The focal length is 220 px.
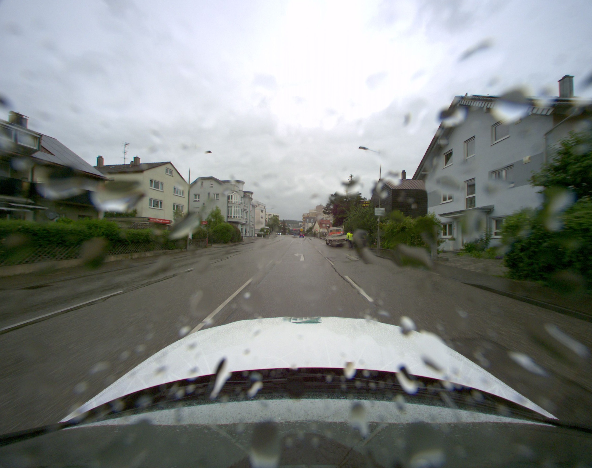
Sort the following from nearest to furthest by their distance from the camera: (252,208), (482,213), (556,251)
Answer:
(556,251) < (482,213) < (252,208)

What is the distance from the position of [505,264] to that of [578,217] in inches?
95.5

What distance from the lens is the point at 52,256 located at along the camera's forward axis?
9.12 m

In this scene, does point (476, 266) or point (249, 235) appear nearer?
point (476, 266)

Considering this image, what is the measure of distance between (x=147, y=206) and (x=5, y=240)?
25782 millimetres

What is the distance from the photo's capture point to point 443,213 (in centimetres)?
1686

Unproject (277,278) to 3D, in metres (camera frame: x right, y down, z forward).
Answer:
(-0.77, 1.55, 7.56)

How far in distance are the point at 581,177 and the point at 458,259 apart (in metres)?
6.54

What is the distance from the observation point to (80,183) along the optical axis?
20076 mm

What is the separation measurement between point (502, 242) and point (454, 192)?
12.3 metres

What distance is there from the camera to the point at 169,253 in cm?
1701

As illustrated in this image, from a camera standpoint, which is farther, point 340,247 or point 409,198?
point 409,198

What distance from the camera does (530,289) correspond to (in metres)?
5.47

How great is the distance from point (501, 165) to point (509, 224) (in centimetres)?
927

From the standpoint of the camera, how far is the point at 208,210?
4525cm

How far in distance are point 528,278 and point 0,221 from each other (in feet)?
55.7

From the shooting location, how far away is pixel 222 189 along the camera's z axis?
4485 cm

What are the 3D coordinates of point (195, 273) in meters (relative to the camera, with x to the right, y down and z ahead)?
(-4.09, 1.57, 8.70)

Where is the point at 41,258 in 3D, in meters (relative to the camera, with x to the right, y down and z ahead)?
(-10.20, 1.01, 8.73)

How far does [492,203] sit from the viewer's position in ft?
45.0

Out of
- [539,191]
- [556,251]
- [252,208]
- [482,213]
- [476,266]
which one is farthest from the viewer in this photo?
[252,208]

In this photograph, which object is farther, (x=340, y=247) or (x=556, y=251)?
(x=340, y=247)

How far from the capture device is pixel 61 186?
1743 centimetres
